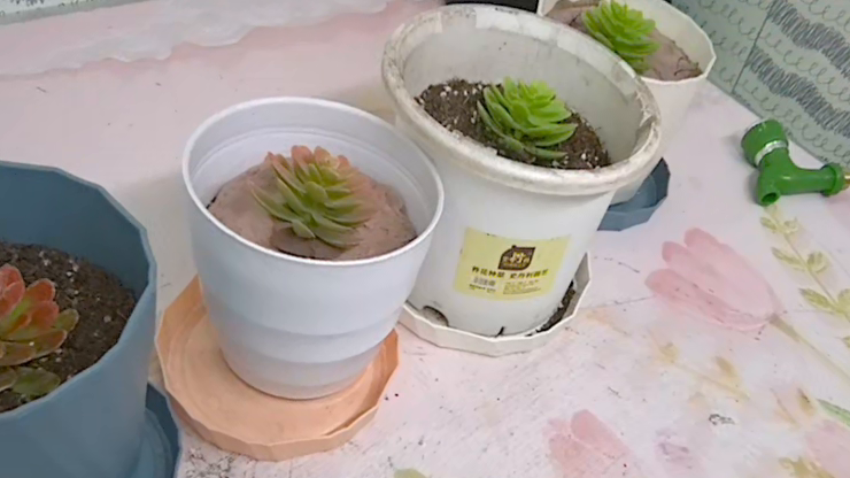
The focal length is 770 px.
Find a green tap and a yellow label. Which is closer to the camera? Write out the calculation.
Green tap: pixel (782, 178), depth ≈ 69.7 cm
Yellow label: pixel (507, 269), depth ≈ 45.8 cm
Depths: 45.8 < 69.7
Answer: yellow label
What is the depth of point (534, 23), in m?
0.51
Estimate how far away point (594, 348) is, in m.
0.53
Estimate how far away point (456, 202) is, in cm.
42.6
